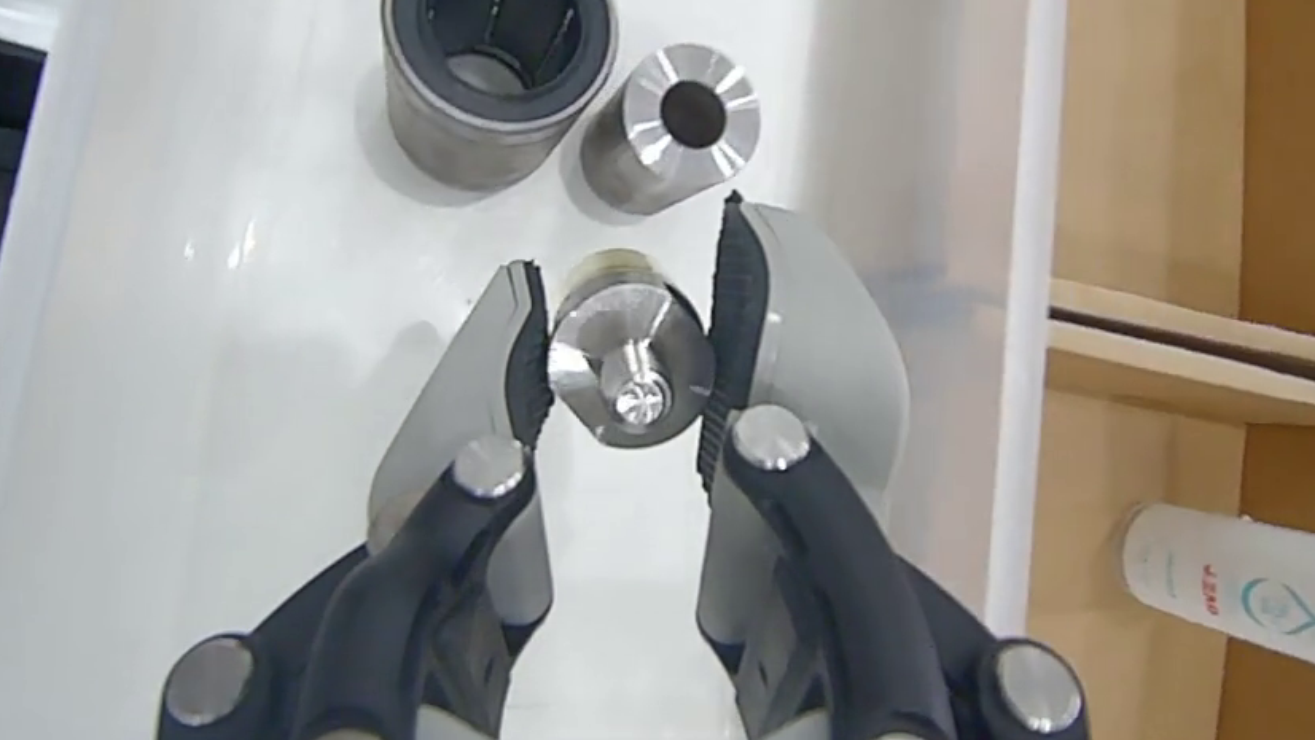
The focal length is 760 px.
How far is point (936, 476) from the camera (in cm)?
18.1
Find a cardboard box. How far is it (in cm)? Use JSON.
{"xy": [1290, 142], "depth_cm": 31.1}
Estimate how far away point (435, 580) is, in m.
0.076
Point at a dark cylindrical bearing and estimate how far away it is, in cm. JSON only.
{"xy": [497, 19], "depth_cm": 20.5}
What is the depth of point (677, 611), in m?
0.242
